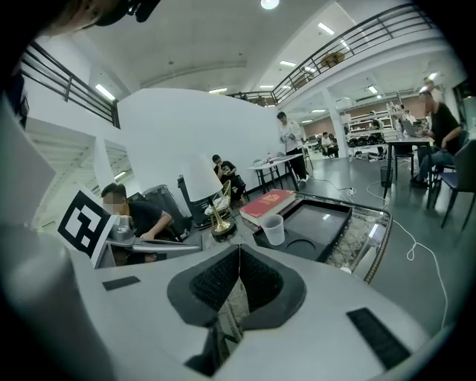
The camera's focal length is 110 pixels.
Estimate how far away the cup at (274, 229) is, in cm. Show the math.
Real size: about 5.8 cm
Endpoints: (265, 234), (283, 225)
Size in the image = sqrt((283 - 265)^2 + (234 - 225)^2) = 20 px
Distance = focal length * real size / size in the image = 110 * 5.8 / 20 = 31.9 cm
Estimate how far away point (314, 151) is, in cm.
405.0
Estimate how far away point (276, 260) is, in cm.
7.2
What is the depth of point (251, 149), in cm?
284.2
